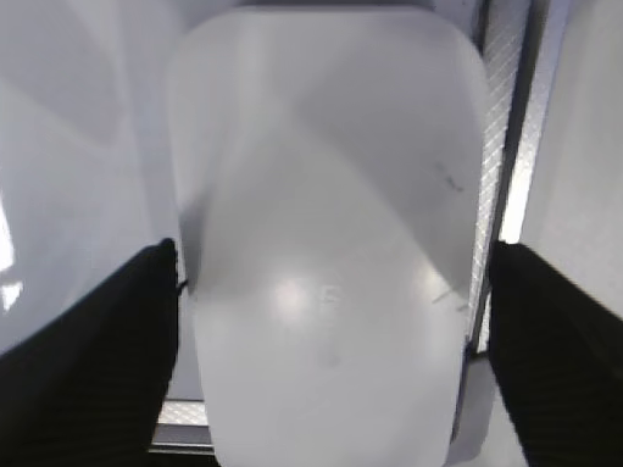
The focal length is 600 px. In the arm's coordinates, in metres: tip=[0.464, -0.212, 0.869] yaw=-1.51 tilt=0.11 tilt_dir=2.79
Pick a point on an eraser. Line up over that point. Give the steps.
Eraser: at (327, 229)
Where the gripper would land: (331, 263)
Offset right in the picture ≈ -0.002 m
Offset up in the picture ≈ 0.008 m
Picture right, in the arm's axes = (cos(yaw), sin(yaw)) = (cos(-1.51), sin(-1.51)) = (0.061, -0.998)
Picture up, in the arm's axes = (-sin(yaw), cos(yaw)) = (0.998, 0.061)
Move = offset right * picture right + offset up * picture up = -0.002 * (0.061, -0.998) + 0.008 * (0.998, 0.061) = (0.008, 0.002) m
New position = tip + move = (0.464, -0.212) + (0.008, 0.002) = (0.472, -0.210) m
Distance to move = sqrt(0.008^2 + 0.002^2) = 0.008 m
Lined up already (within 0.02 m)? 0.008 < 0.02, so yes
